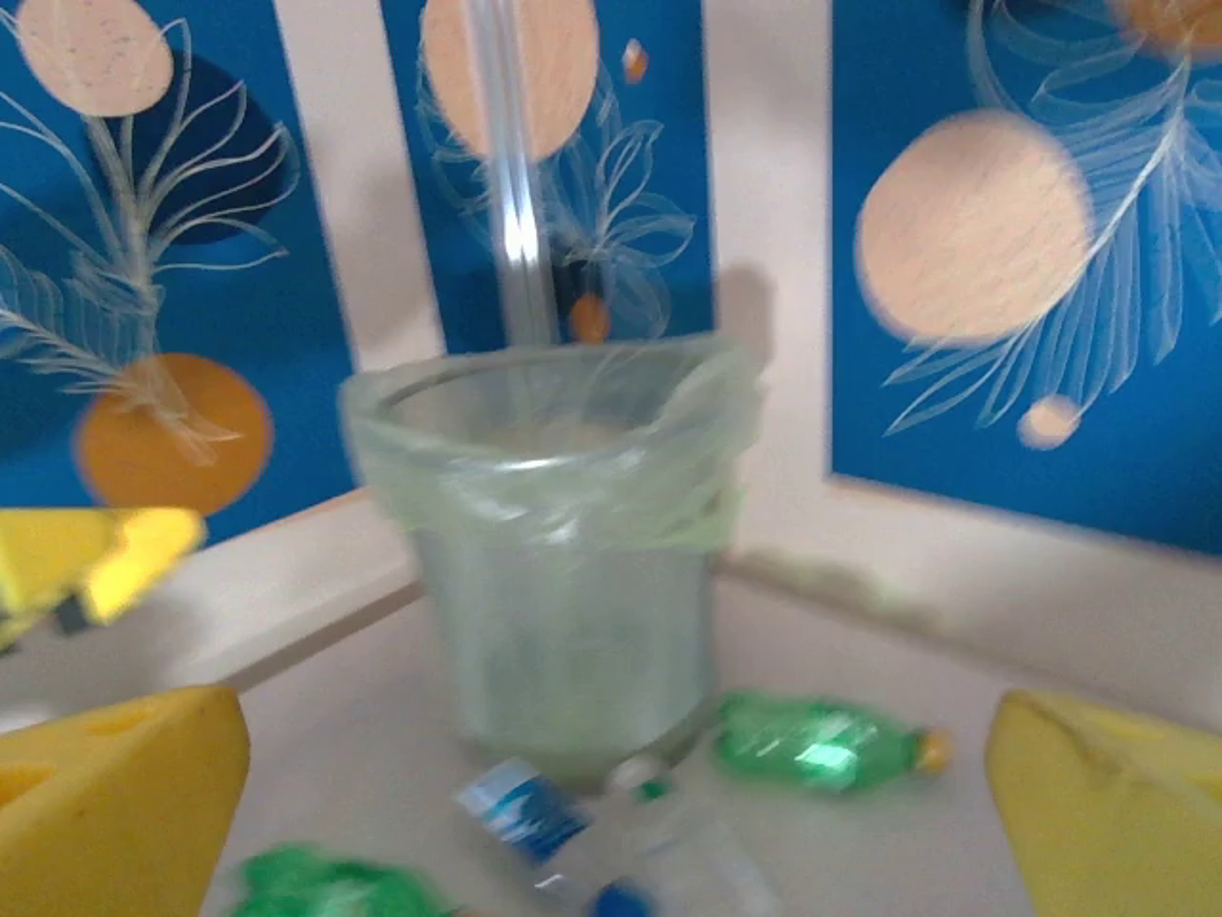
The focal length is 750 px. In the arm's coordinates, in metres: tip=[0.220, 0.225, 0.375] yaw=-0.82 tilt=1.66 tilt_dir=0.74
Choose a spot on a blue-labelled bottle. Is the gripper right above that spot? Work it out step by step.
Blue-labelled bottle: pixel (571, 831)
Going straight down, the gripper lands: below the image
Offset right in the image ≈ -0.057 m
Offset up in the image ≈ 0.265 m
Image right, in the arm's axes = (cos(yaw), sin(yaw)) = (cos(-0.82), sin(-0.82)) = (0.682, -0.731)
Image up, in the arm's axes = (-sin(yaw), cos(yaw)) = (0.731, 0.682)
Move = offset right · image right + offset up · image up = -0.057 · (0.682, -0.731) + 0.265 · (0.731, 0.682) = (0.155, 0.222) m
New position = tip + move = (0.220, 0.225) + (0.155, 0.222) = (0.375, 0.447) m
Length of the move = √(0.155² + 0.222²) = 0.271 m
Lined up (within 0.02 m)? 0.271 ≥ 0.02, so no
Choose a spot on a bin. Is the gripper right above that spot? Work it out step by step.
Bin: pixel (556, 535)
Going straight down, the gripper lands: below the image
Offset right in the image ≈ -0.047 m
Offset up in the image ≈ 0.317 m
Image right, in the arm's axes = (cos(yaw), sin(yaw)) = (cos(-0.82), sin(-0.82)) = (0.682, -0.731)
Image up, in the arm's axes = (-sin(yaw), cos(yaw)) = (0.731, 0.682)
Move = offset right · image right + offset up · image up = -0.047 · (0.682, -0.731) + 0.317 · (0.731, 0.682) = (0.200, 0.251) m
New position = tip + move = (0.220, 0.225) + (0.200, 0.251) = (0.420, 0.476) m
Length of the move = √(0.200² + 0.251²) = 0.321 m
Lined up (within 0.02 m)? 0.321 ≥ 0.02, so no
